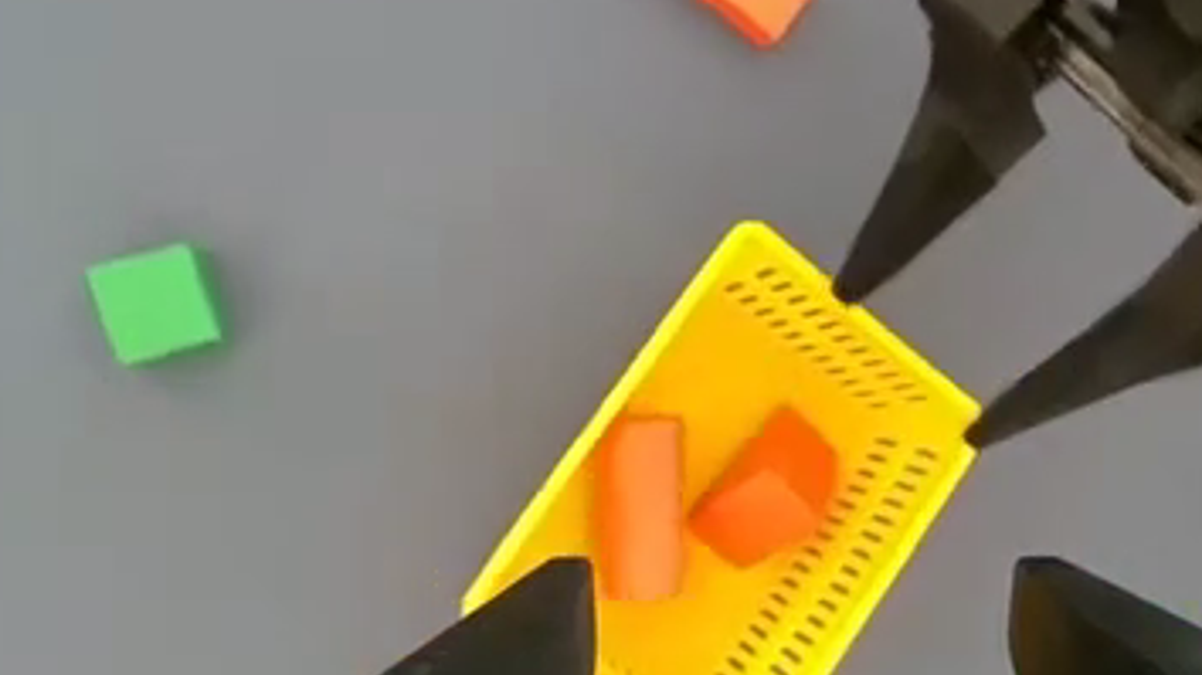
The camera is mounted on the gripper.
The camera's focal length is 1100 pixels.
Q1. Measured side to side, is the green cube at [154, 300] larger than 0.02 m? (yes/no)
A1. Yes

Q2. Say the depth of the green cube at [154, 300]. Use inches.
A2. 12.7

